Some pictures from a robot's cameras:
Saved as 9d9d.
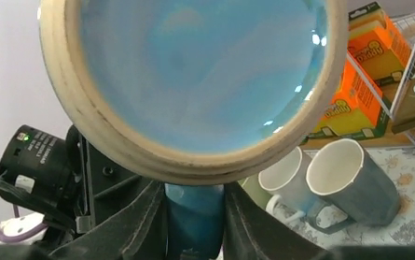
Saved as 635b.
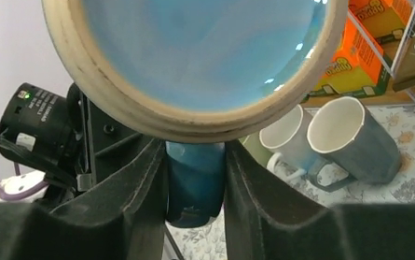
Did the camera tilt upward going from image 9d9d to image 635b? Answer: no
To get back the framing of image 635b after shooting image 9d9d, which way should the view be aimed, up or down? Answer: down
